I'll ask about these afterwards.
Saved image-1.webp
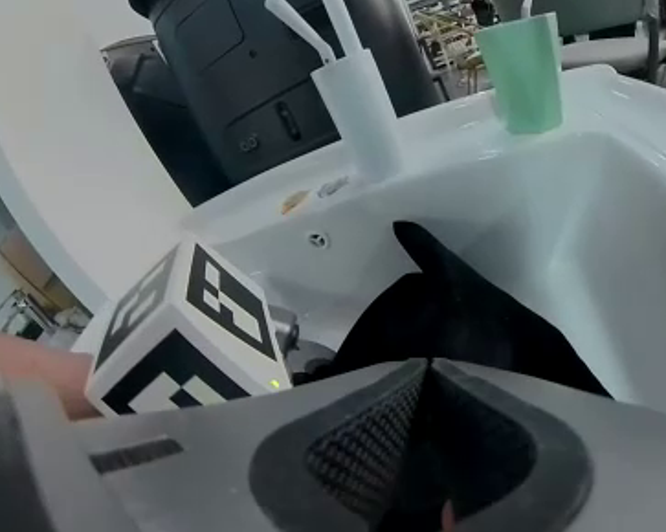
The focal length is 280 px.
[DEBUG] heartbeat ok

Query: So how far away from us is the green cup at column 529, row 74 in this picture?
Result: approximately 13.5 cm
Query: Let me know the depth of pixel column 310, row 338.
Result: approximately 35.9 cm
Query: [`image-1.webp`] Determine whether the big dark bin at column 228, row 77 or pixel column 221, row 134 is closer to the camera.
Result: the big dark bin at column 228, row 77
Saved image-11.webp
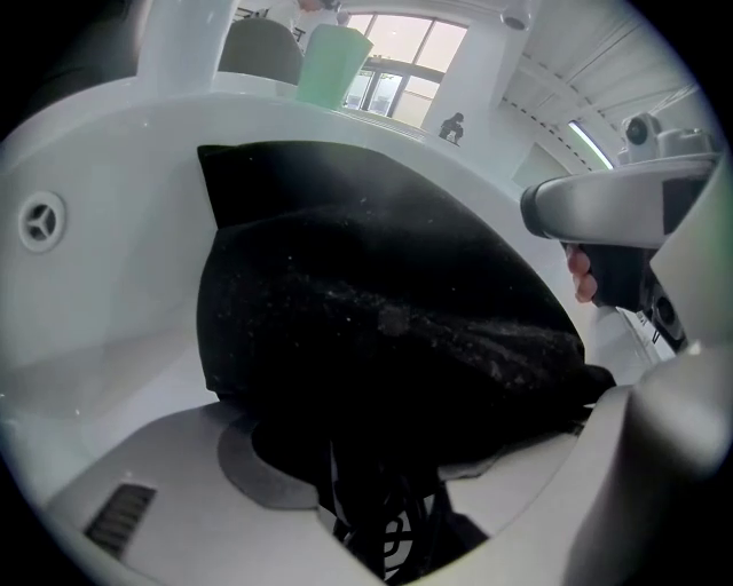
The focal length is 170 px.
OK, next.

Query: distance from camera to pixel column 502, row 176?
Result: approximately 15.8 cm
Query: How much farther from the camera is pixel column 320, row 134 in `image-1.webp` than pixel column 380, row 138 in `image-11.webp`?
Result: 38.4 cm
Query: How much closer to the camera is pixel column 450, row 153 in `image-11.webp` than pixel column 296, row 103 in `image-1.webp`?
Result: 35.8 cm
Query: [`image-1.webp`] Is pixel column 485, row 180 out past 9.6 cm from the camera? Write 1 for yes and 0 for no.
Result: 1
